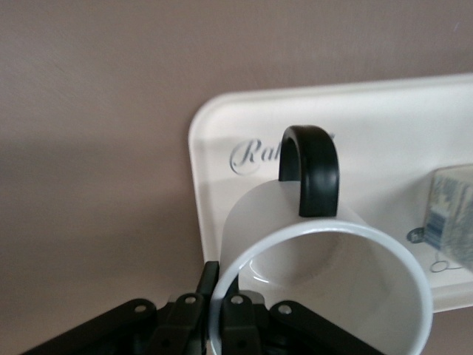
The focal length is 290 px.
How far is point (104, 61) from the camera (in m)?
0.202
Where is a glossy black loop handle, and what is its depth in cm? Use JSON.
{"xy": [314, 166], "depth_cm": 11.5}
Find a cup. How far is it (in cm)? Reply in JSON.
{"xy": [325, 289], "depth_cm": 18.8}
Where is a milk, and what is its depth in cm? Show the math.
Pixel: (451, 214)
Endpoints: (448, 167), (448, 257)
Size in pixels = 257 - 167 = 90 px
True size ≈ 7.6 cm
Distance = focal length * true size / size in pixels = 290 * 7.6 / 90 = 24.5 cm
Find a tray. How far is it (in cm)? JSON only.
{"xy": [215, 141], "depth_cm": 22.1}
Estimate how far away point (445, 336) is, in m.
0.305
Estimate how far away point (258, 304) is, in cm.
12.3
